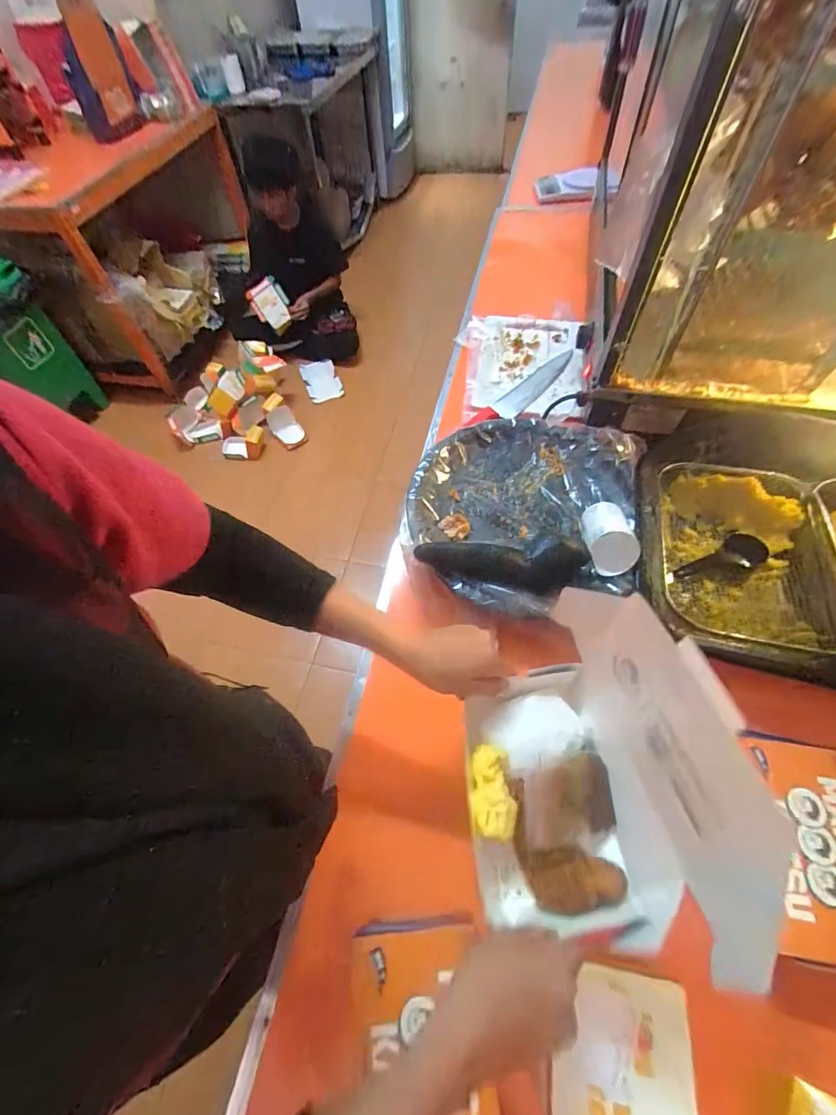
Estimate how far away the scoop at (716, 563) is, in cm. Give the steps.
Opposite edges: (680, 581), (755, 536)
True size: about 12.1 cm
Apparent size = sqrt((755 - 680)^2 + (581 - 536)^2) = 87 px
Focal length: about 420 px
Distance from the camera = focal length * true size / apparent size = 420 * 12.1 / 87 = 58.4 cm
